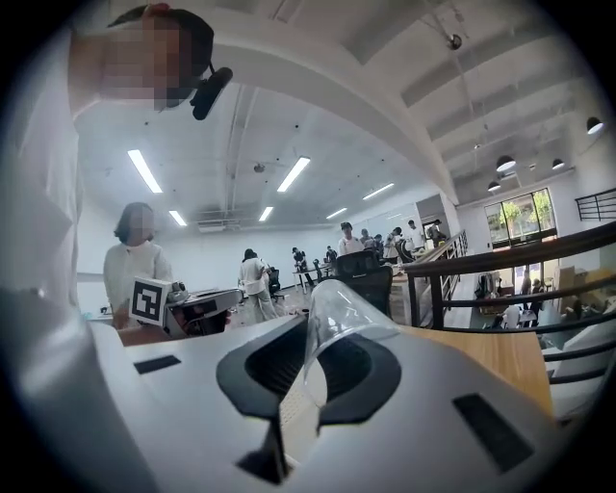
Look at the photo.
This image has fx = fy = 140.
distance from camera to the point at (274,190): 4.45 m.
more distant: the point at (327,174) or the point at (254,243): The point at (254,243).
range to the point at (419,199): 4.12 m.
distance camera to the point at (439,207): 3.61 m.
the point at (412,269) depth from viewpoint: 0.75 m.
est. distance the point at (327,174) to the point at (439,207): 3.69 m.
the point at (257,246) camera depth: 5.47 m.
